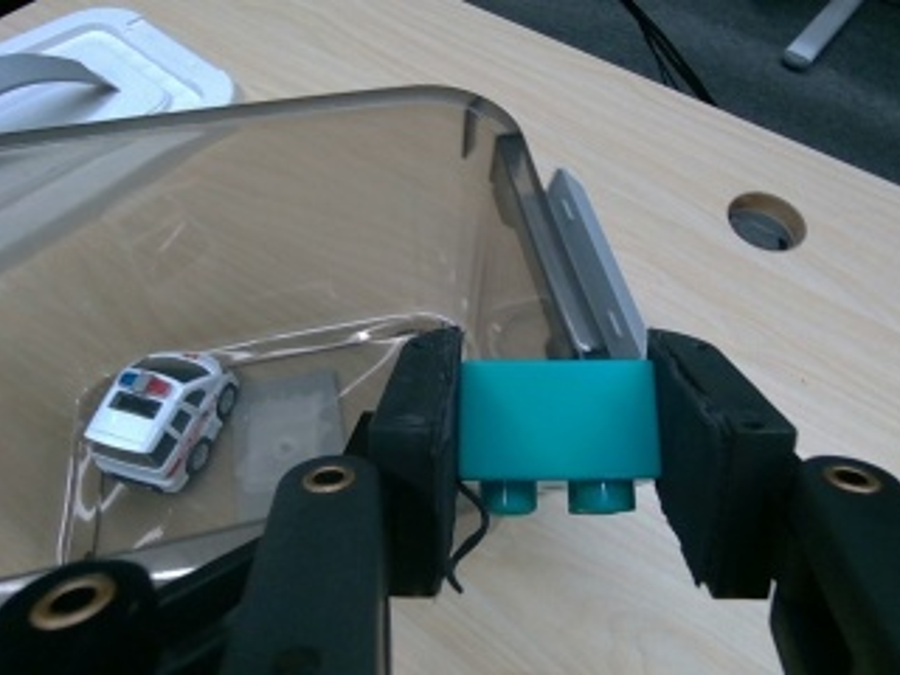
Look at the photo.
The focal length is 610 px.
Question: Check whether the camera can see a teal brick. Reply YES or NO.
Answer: YES

